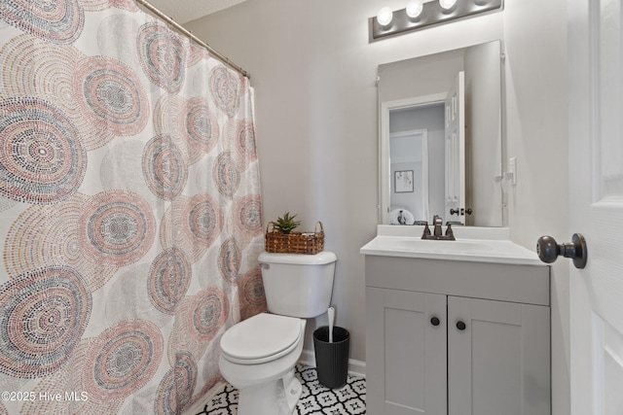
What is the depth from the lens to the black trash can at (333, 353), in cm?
152.1
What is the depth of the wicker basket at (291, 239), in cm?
164.5
